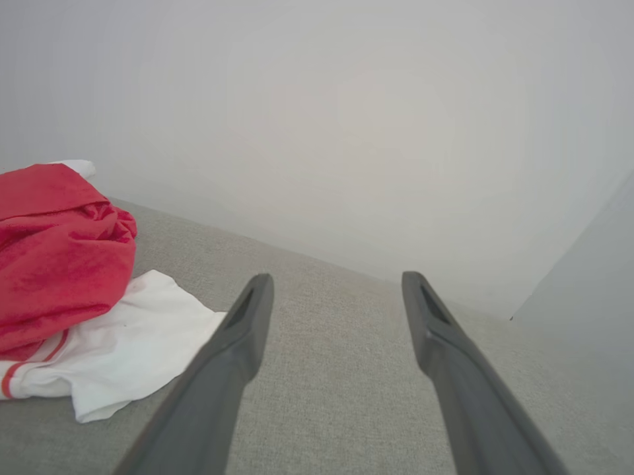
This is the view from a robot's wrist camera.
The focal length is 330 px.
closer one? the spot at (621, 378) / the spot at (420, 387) The spot at (420, 387).
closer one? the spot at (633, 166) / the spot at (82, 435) The spot at (82, 435).
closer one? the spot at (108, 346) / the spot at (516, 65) The spot at (108, 346).
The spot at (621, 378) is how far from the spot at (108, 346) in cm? 60.1 cm.
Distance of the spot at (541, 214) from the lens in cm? 65.9 cm.
